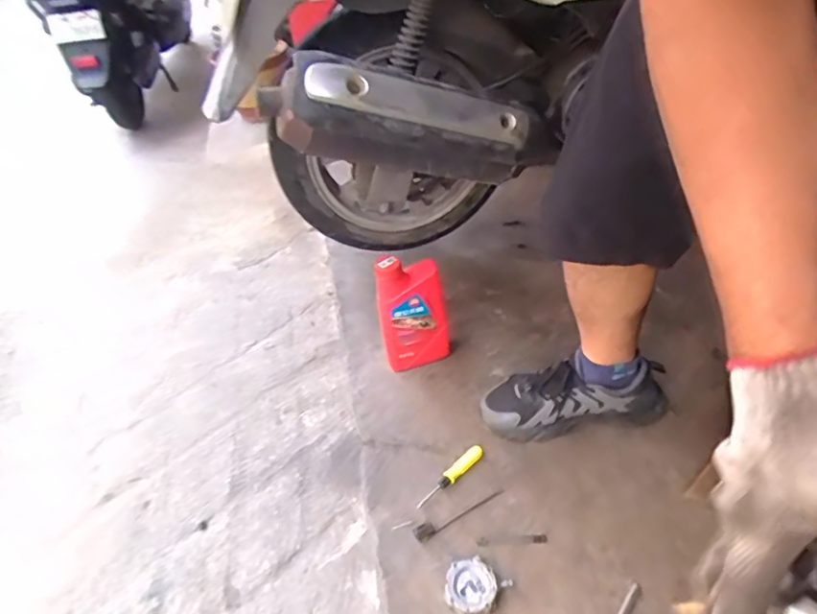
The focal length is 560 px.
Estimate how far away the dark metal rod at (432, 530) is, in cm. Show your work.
Opposite edges: (415, 537), (502, 490)
Real size parallel to the image plane ≈ 14.2 cm
Size in pixels = √((502 - 415)² + (537 - 490)²) = 99 px
Distance = focal length × real size / size in pixels = 560 × 14.2 / 99 = 80.3 cm
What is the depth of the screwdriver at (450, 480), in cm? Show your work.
Opposite edges: (416, 507), (481, 447)
Real size parallel to the image plane ≈ 13.4 cm
Size in pixels = √((481 - 416)² + (507 - 447)²) = 88 px
Distance = focal length × real size / size in pixels = 560 × 13.4 / 88 = 85.3 cm
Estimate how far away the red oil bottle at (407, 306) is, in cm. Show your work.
Opposite edges: (391, 255), (410, 369)
Real size parallel to the image plane ≈ 19.9 cm
Size in pixels = √((410 - 391)² + (369 - 255)²) = 116 px
Distance = focal length × real size / size in pixels = 560 × 19.9 / 116 = 96.1 cm
